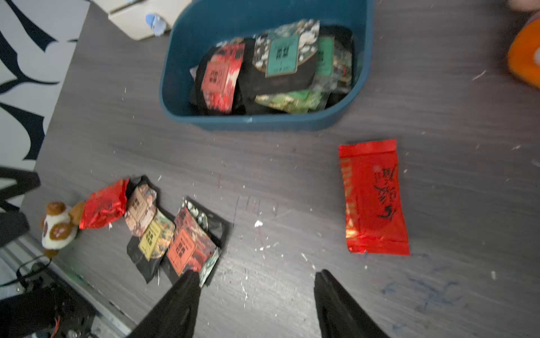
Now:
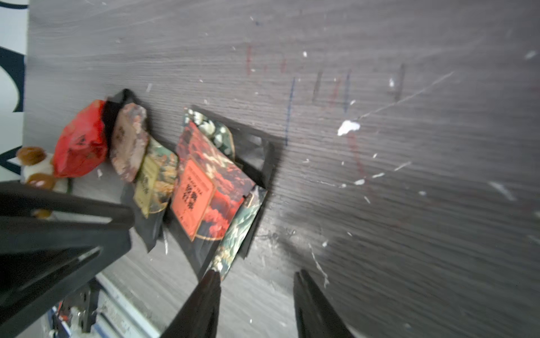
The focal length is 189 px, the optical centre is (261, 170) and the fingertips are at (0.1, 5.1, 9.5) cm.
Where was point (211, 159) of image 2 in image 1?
[195, 230]
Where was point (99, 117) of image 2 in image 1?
[123, 192]
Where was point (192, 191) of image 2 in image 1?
[182, 246]
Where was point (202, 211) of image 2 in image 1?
[187, 259]
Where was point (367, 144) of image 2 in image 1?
[265, 232]
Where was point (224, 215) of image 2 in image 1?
[199, 262]
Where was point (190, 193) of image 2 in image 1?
[181, 248]
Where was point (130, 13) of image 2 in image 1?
[151, 130]
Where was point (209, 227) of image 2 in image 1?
[190, 267]
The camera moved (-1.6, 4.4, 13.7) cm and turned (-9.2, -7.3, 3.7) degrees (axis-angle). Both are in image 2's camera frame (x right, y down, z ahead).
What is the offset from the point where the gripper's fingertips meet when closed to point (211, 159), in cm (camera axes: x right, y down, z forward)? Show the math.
In image 1: (195, 230)
Lens distortion: small, but non-square pixels can throw off triangulation
Estimated depth ≈ 13.1 cm
Right of the camera = (x - centre x) · depth / focal length = (211 - 261) · 13.1 / 189 = -3.5 cm
Down from the camera = (y - centre y) · depth / focal length = (159 - 170) · 13.1 / 189 = -0.8 cm
From the fingertips = (right, down, depth) - fingertips = (-3.5, -0.8, 13.1) - (0.1, 5.1, 9.5) = (-3.6, -5.9, 3.6) cm
Between the fingers? no
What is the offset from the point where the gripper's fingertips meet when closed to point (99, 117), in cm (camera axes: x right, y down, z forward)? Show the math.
In image 1: (123, 192)
Lens distortion: small
Without the rotation = (123, 192) rotated by (9.2, 7.3, -3.7) degrees = (159, 168)
Disparity in x = 159 - 99 = 60 px
Pixels from centre = 159 - 261 = -102 px
Depth = (focal length · move right - pixels from centre · move ahead) / disparity = (189 · (-1.6) - (-102) · 13.7) / 60 = (-302.4 - (-1397.4)) / 60 = 1095 / 60 = 18.2 cm
Right of the camera ≈ -15.5 cm
Down from the camera ≈ -4.8 cm
From the fingertips = (right, down, depth) - fingertips = (-15.5, -4.8, 18.2) - (0.1, 5.1, 9.5) = (-15.6, -9.9, 8.7) cm
Between the fingers? no
